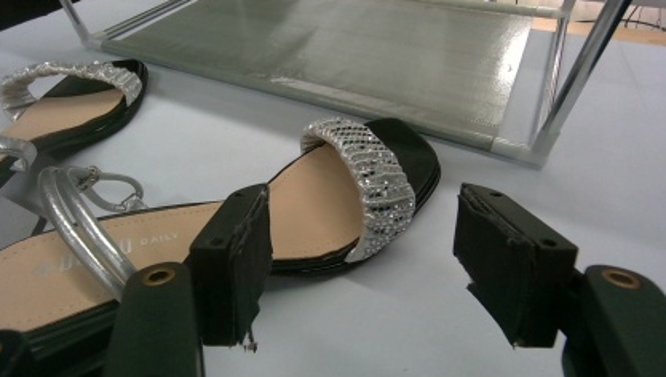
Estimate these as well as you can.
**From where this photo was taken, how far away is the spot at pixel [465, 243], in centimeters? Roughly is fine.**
about 9 cm

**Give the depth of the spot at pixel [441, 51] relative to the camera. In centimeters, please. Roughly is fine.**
about 35 cm

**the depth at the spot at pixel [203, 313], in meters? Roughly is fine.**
about 0.07 m

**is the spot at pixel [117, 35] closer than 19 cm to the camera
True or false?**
false

